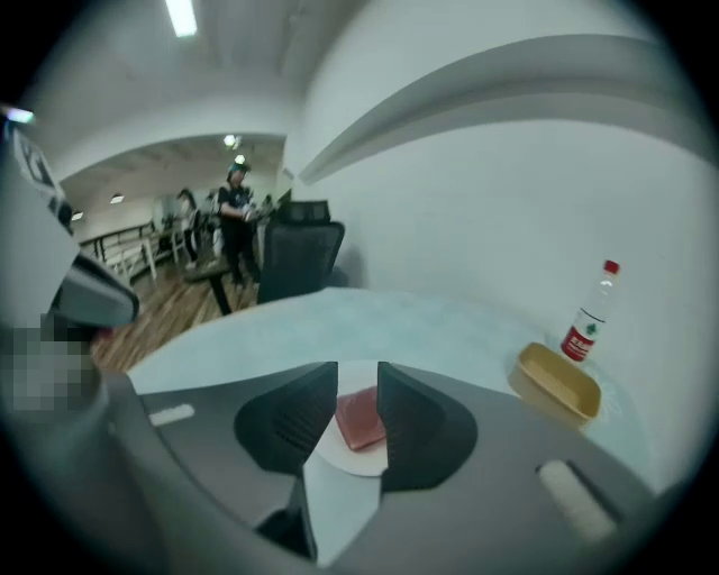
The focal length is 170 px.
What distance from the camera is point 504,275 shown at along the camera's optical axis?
0.44m

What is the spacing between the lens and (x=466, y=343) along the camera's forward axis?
302mm

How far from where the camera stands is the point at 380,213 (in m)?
0.95

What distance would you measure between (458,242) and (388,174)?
0.56m

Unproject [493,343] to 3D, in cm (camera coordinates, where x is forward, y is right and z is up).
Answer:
(29.7, 28.6, -12.7)

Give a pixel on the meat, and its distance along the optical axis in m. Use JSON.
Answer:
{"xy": [360, 419], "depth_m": 0.164}

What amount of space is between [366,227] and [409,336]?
2.973 ft

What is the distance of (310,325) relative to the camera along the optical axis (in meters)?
0.35

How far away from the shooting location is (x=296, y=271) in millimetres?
1000

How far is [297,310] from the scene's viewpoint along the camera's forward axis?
39.2 centimetres

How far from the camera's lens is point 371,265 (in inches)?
43.59

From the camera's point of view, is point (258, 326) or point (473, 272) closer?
point (258, 326)

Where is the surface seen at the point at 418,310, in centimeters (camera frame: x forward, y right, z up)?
(41.8, 15.0, -6.9)

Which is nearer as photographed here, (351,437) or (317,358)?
(351,437)

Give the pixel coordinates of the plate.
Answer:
(349, 459)

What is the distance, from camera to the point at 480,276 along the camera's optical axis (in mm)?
517

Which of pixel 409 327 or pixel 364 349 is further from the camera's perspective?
pixel 409 327

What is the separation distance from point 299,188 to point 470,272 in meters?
2.67

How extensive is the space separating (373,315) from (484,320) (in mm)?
292
